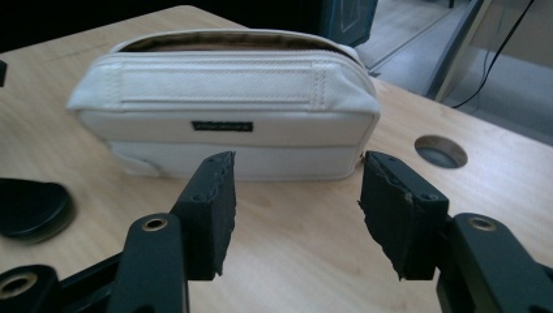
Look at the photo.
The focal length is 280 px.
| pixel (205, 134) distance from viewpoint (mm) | 206 |
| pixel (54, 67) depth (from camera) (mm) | 389 |
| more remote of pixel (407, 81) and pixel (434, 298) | pixel (407, 81) |
